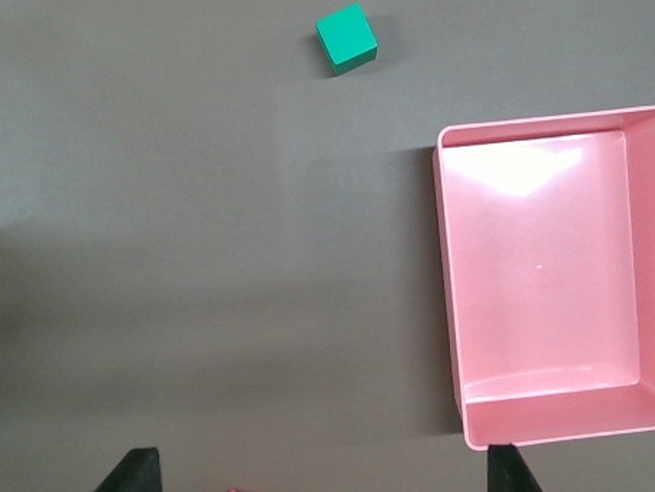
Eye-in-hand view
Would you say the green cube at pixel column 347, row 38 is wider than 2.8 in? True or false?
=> false
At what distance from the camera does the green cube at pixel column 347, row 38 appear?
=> 56.9 cm
